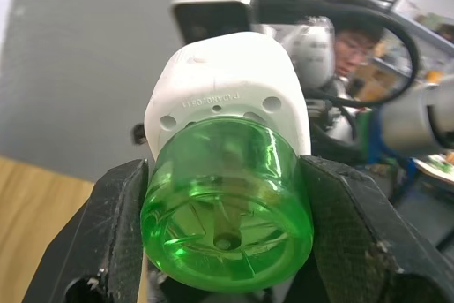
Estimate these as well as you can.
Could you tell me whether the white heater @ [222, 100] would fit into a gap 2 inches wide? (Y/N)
Y
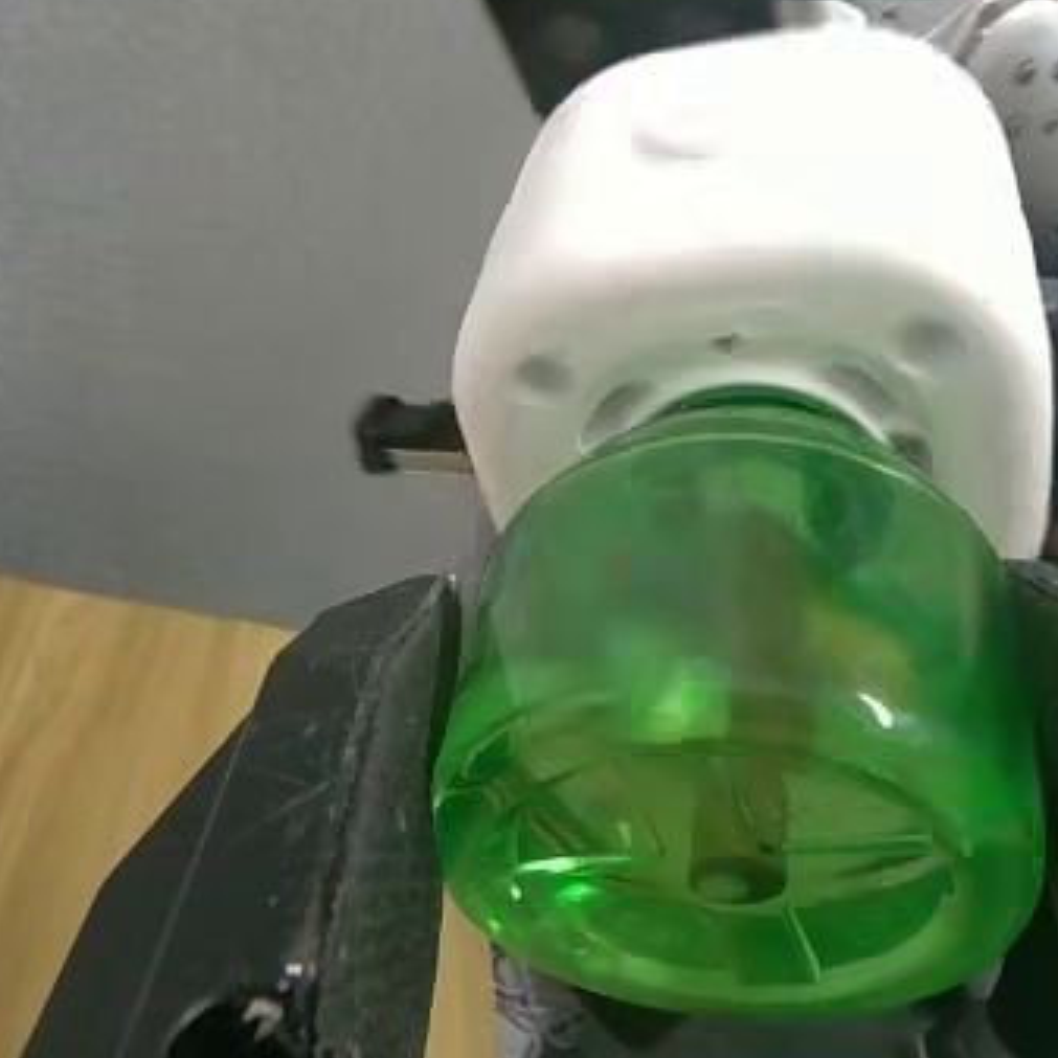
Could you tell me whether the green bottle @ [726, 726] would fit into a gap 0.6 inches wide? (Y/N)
N
